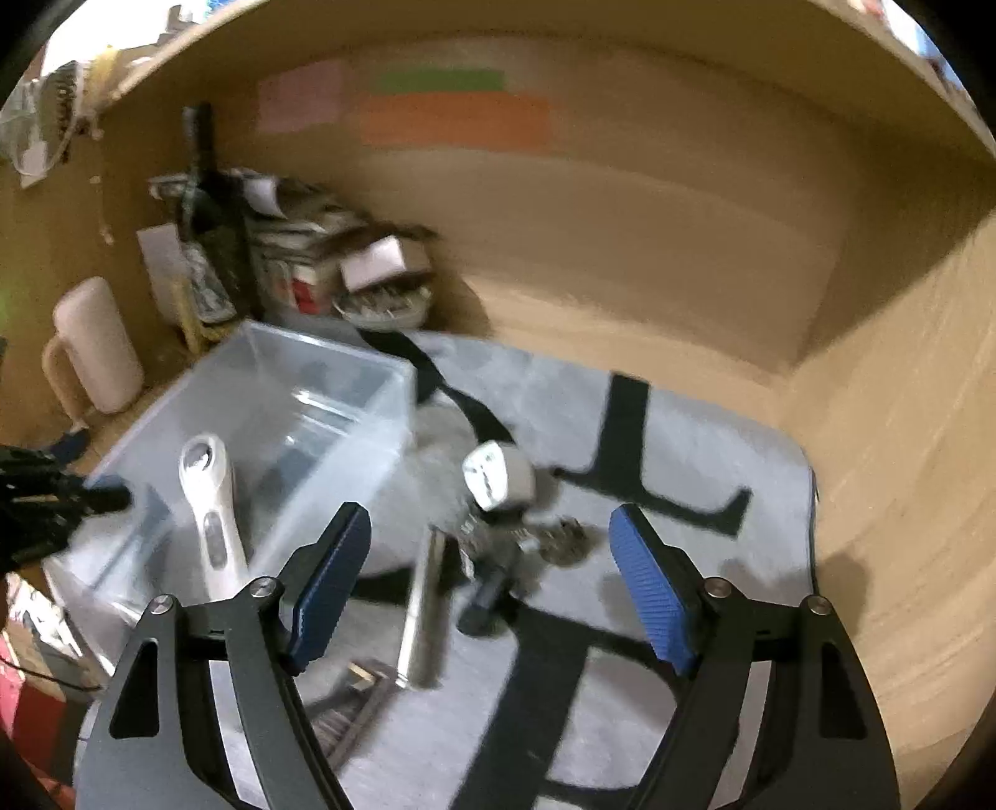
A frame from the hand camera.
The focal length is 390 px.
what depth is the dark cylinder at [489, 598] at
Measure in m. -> 0.198 m
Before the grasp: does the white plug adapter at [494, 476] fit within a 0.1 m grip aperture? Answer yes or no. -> yes
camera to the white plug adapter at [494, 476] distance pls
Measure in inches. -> 9.6 in
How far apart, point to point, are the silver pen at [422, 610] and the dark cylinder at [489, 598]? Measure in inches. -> 1.6 in
